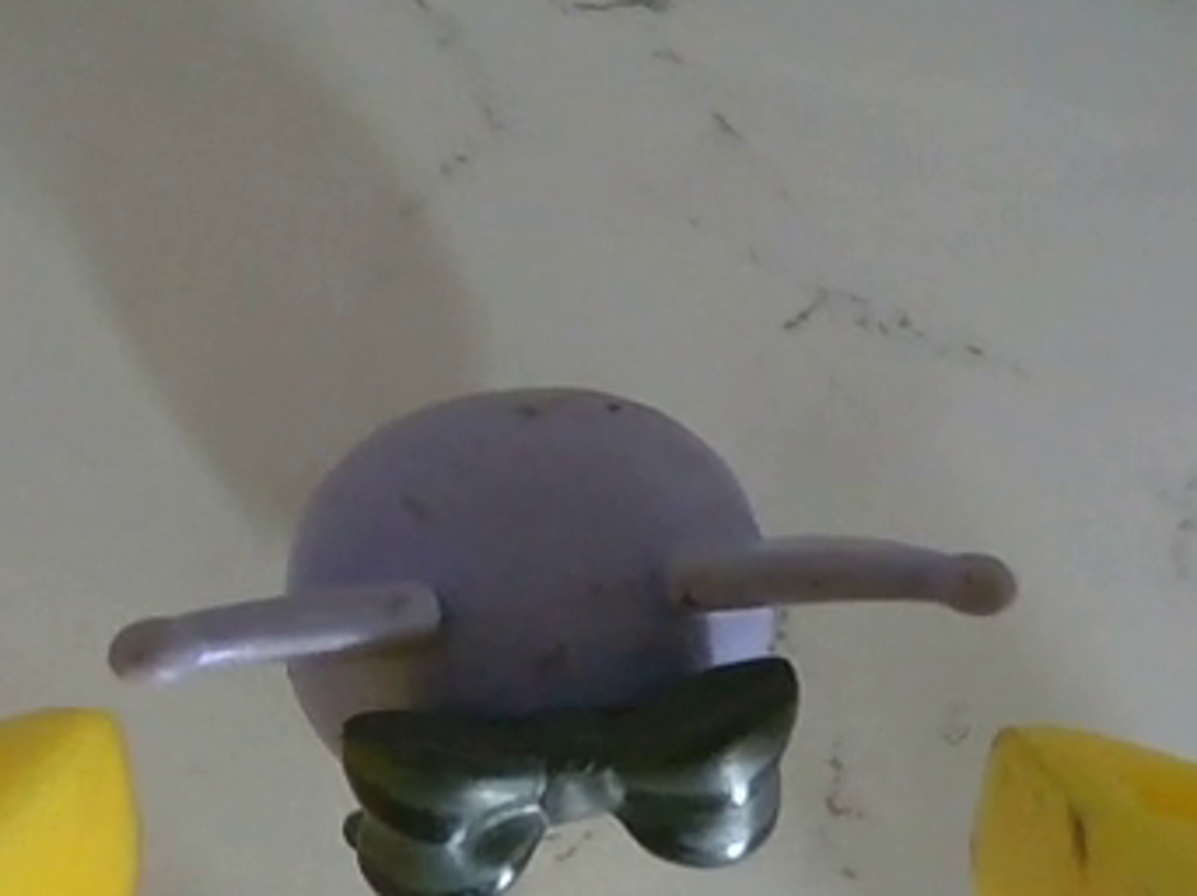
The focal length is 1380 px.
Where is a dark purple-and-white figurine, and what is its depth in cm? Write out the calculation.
Pixel: (526, 617)
Endpoints: (382, 432), (767, 834)
Size in pixels = sqrt((767 - 382)^2 + (834 - 432)^2) = 557 px
Physical size: about 3.9 cm
Depth = focal length * physical size / size in pixels = 1380 * 3.9 / 557 = 9.7 cm
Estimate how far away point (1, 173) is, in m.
0.14
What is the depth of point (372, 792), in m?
0.09
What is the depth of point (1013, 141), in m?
0.16
